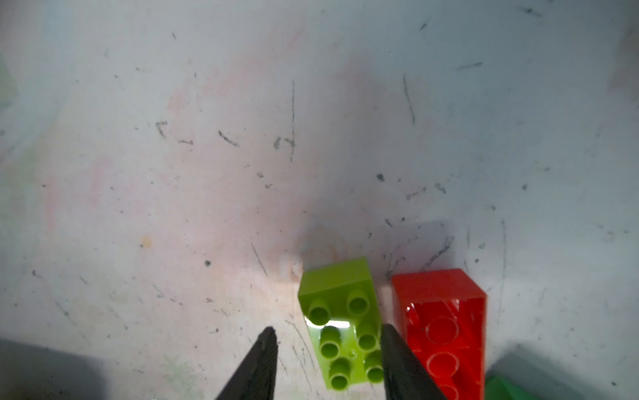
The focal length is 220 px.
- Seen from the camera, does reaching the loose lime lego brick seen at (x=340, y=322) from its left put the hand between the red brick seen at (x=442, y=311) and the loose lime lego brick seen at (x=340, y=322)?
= no
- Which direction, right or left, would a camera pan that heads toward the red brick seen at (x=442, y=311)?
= right
